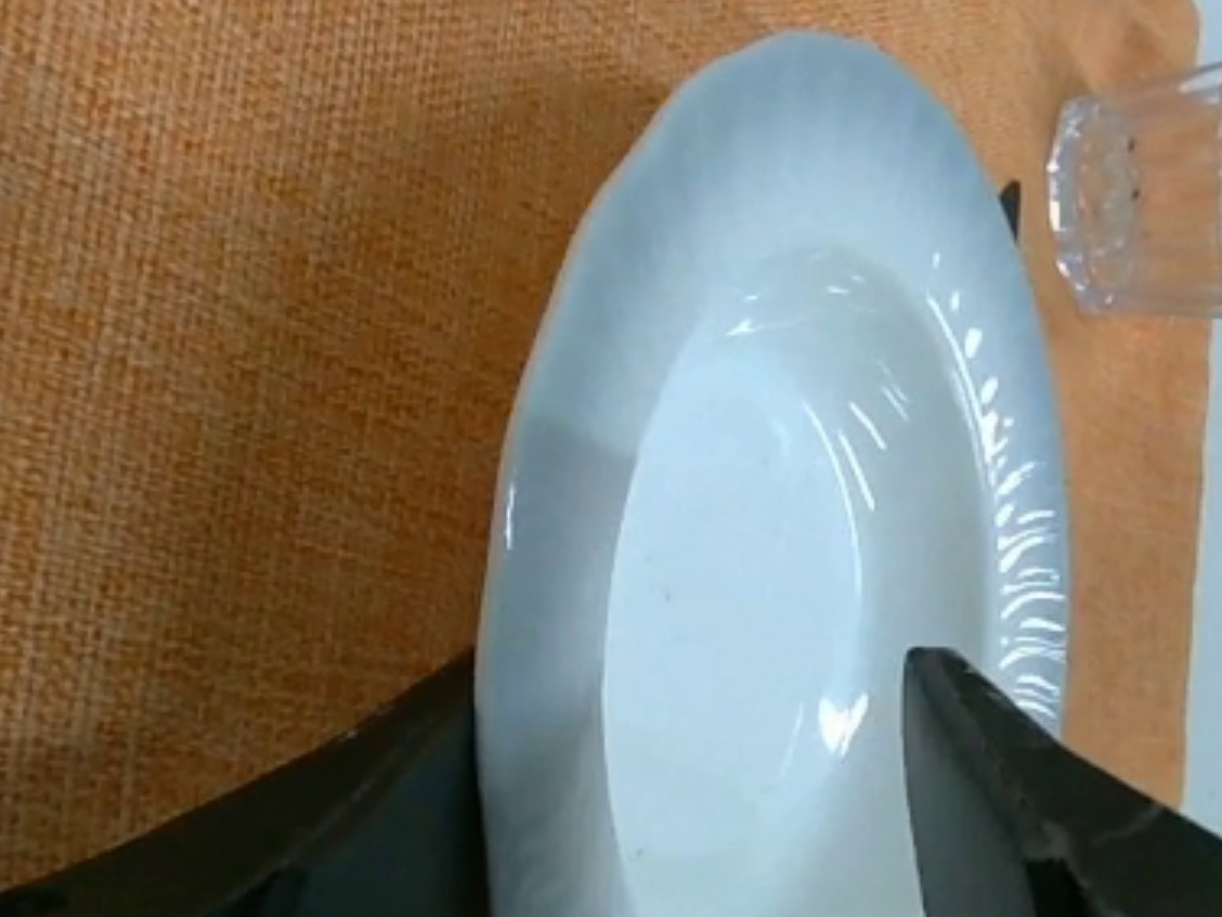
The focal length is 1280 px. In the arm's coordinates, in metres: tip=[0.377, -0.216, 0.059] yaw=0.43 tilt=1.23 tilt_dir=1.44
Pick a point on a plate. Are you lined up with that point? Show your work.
Plate: pixel (775, 554)
Going straight down, the gripper lands at: (462, 664)
Error right in the image ≈ 0.063 m
Error up in the image ≈ 0.016 m
Image right, in the arm's axes = (cos(yaw), sin(yaw)) = (cos(0.43), sin(0.43)) = (0.909, 0.417)
Image up, in the arm's axes = (-sin(yaw), cos(yaw)) = (-0.417, 0.909)
Move = error right · image right + error up · image up = 0.063 · (0.909, 0.417) + 0.016 · (-0.417, 0.909) = (0.051, 0.041) m
Goal = tip + move = (0.377, -0.216) + (0.051, 0.041) = (0.428, -0.175) m
Distance to move = √(0.051² + 0.041²) = 0.065 m
Lined up (within 0.02 m)? 0.065 ≥ 0.02, so no
